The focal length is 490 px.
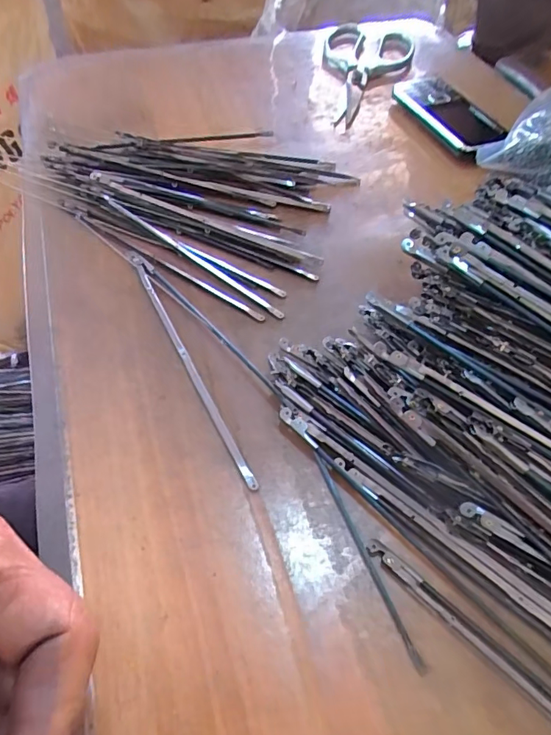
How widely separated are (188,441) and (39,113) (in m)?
0.371

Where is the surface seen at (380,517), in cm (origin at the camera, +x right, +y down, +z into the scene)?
(5.1, 7.3, 23.5)

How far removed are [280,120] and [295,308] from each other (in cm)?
24.2

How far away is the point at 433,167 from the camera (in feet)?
1.391

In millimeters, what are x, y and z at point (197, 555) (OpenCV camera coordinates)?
(-36, 87, 225)

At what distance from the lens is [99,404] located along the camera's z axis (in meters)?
0.271

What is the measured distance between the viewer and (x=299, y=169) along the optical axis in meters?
0.396

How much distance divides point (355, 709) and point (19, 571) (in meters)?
0.140

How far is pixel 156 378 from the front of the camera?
0.921 ft

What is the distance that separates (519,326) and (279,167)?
0.789ft

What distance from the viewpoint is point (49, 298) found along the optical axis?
31.6cm

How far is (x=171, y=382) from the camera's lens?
10.95 inches

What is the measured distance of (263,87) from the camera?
1.666 feet

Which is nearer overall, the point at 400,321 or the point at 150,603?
the point at 150,603

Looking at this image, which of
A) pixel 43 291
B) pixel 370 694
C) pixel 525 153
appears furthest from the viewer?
pixel 525 153

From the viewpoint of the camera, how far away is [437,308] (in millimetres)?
251

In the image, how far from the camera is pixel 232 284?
32.4 cm

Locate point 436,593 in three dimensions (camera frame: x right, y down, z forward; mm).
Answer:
(71, 100, 214)

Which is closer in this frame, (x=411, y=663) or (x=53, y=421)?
(x=411, y=663)

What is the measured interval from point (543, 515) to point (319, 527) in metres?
0.098

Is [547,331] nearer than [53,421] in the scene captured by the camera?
Yes

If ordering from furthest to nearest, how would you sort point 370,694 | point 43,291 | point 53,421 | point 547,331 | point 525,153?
1. point 525,153
2. point 43,291
3. point 53,421
4. point 547,331
5. point 370,694

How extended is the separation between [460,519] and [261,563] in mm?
91
